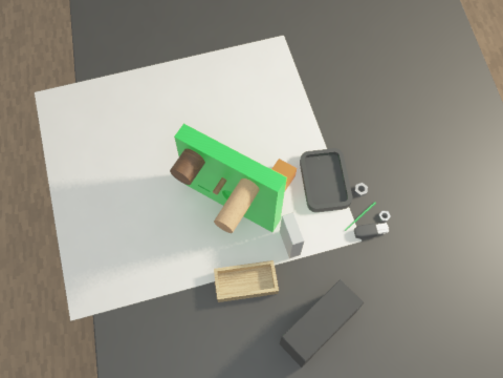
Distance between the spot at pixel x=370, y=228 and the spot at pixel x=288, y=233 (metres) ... 0.123
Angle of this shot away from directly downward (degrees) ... 24
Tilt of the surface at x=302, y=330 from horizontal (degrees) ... 0
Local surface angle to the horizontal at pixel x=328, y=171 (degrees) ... 0
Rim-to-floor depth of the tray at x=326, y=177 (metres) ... 0.008
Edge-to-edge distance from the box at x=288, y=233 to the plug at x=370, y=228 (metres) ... 0.078
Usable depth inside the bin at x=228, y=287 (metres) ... 0.012
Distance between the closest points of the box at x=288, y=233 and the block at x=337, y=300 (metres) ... 0.062
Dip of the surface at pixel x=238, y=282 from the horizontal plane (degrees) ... 0
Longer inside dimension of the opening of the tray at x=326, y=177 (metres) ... 0.076
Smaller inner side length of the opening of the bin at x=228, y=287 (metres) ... 0.032
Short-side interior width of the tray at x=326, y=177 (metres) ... 0.049
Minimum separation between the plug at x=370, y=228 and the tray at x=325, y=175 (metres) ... 0.031
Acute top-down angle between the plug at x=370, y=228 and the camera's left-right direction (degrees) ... 9
